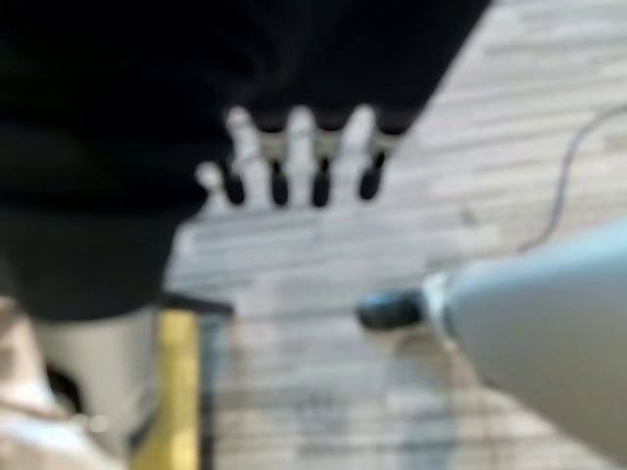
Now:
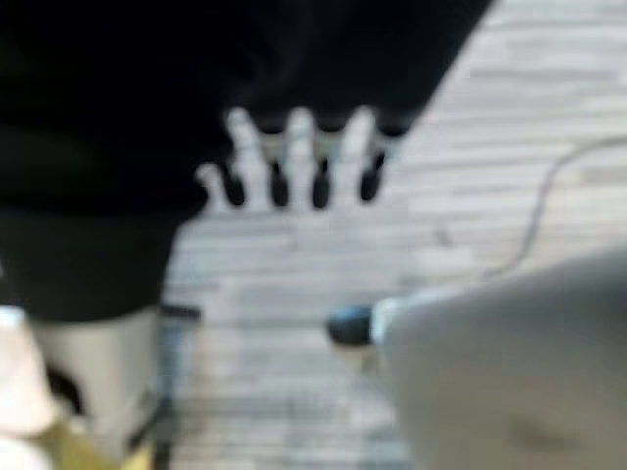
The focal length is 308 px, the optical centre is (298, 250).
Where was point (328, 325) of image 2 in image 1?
[358, 312]
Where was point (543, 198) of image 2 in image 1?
[567, 169]
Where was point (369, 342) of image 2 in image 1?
[402, 326]
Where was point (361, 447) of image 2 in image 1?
[403, 431]
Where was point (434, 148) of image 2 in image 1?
[452, 128]
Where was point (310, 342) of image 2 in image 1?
[341, 330]
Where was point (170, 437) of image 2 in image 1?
[211, 431]
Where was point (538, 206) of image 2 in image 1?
[563, 177]
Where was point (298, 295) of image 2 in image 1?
[326, 284]
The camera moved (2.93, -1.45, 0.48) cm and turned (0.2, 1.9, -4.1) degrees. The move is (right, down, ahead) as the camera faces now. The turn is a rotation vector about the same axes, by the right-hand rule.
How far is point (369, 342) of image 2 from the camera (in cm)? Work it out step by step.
Match in image 1: (402, 326)
Lens distortion: small
Corrected for the turn = (402, 326) rotated by (-0.2, -1.9, 4.1) degrees = (385, 333)
Shift in x = 385 - 369 = 16 px
Pixels from centre = 385 - 298 = 87 px
Depth = (focal length * move right - pixels from centre * move ahead) / shift = (308 * 2.93 - 87 * 0.48) / 16 = (902.44 - 41.76) / 16 = 860.68 / 16 = 53.8 cm
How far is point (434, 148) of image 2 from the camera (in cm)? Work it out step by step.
Match in image 1: (452, 128)
Lens distortion: small
Corrected for the turn = (452, 128) rotated by (-0.2, -1.9, 4.1) degrees = (447, 142)
Shift in x = 447 - 434 = 13 px
Pixels from centre = 447 - 298 = 149 px
Depth = (focal length * move right - pixels from centre * move ahead) / shift = (308 * 2.93 - 149 * 0.48) / 13 = (902.44 - 71.52) / 13 = 830.92 / 13 = 63.9 cm
